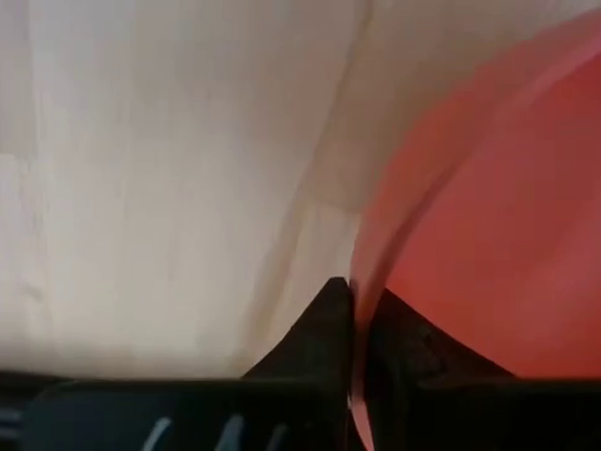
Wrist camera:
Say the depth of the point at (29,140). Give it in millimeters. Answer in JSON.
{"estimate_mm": 132}
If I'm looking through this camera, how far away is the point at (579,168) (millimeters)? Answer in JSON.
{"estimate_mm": 123}
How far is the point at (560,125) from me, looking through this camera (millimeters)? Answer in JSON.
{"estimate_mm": 116}
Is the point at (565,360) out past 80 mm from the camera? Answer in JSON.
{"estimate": true}
